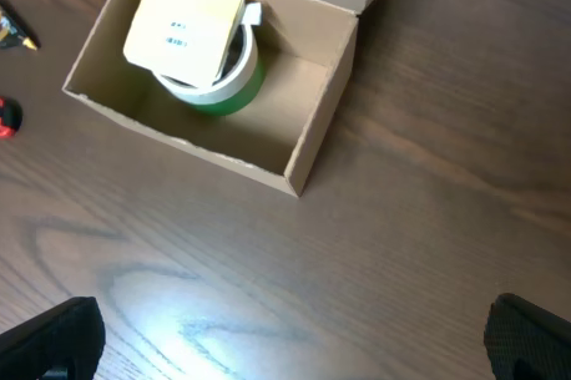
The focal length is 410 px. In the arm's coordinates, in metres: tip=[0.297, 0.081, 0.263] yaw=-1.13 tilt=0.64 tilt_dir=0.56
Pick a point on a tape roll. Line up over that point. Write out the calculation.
Tape roll: at (218, 100)
Where the gripper would land: (319, 281)
Error right in the picture ≈ -0.082 m
Error up in the picture ≈ 0.149 m
Picture right, in the arm's axes = (cos(yaw), sin(yaw)) = (cos(-1.13), sin(-1.13)) = (0.427, -0.904)
Picture up, in the arm's axes = (-sin(yaw), cos(yaw)) = (0.904, 0.427)
Move = error right * picture right + error up * picture up = -0.082 * (0.427, -0.904) + 0.149 * (0.904, 0.427) = (0.100, 0.138) m
Target = tip + move = (0.297, 0.081) + (0.100, 0.138) = (0.397, 0.219) m
Distance to move = sqrt(0.100^2 + 0.138^2) = 0.170 m
Already lined up (within 0.02 m)? 0.170 >= 0.02, so no
